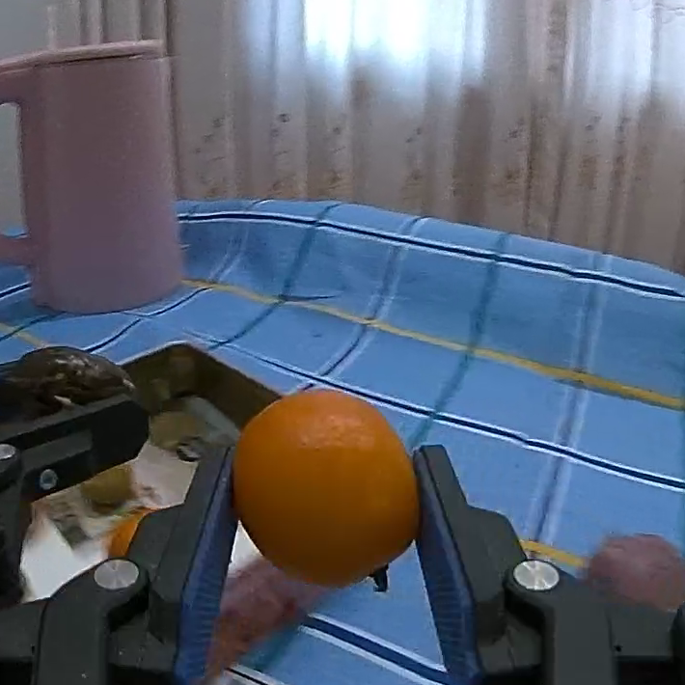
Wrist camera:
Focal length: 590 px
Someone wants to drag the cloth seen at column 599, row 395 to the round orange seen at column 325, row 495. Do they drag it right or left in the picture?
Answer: left
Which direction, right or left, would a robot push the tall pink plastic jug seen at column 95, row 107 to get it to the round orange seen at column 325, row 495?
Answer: right
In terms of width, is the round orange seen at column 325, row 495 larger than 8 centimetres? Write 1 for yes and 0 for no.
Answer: 0
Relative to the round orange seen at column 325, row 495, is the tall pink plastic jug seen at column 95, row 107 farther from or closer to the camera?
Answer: farther
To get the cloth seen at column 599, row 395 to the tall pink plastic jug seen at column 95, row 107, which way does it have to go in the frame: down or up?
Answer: up
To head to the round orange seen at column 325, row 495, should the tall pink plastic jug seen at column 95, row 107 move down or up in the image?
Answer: down
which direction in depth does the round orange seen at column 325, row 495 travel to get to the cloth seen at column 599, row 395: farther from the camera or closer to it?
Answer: farther
